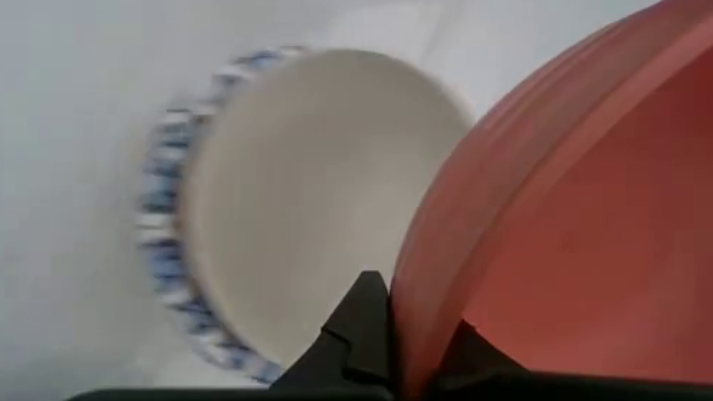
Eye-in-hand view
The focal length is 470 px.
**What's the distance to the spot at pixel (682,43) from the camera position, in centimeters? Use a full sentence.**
The z-distance from the camera to the spot at pixel (682,43) is 6.5 centimeters.

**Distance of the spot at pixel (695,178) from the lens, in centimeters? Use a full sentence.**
The camera sees the spot at pixel (695,178) at a depth of 13.2 centimeters.

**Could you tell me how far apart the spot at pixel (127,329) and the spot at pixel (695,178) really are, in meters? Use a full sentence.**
The distance separating the spot at pixel (127,329) and the spot at pixel (695,178) is roughly 0.274 meters.

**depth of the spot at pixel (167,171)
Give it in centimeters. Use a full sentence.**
In camera coordinates, the spot at pixel (167,171) has a depth of 21.9 centimeters.

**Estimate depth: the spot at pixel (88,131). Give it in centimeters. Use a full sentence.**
In this image, the depth of the spot at pixel (88,131) is roughly 26.1 centimeters.

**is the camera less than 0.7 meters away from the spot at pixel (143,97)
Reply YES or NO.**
YES

